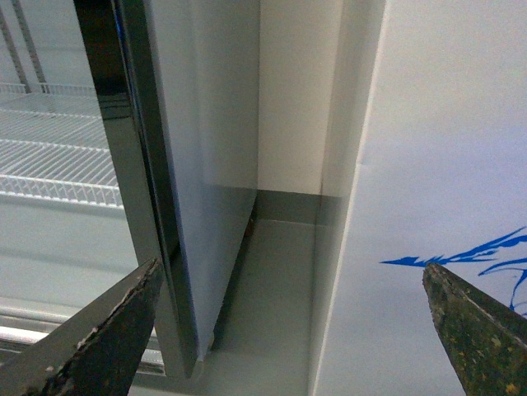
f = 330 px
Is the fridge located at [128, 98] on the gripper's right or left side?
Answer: left
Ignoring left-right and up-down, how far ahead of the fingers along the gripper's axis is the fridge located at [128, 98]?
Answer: 0.182 m
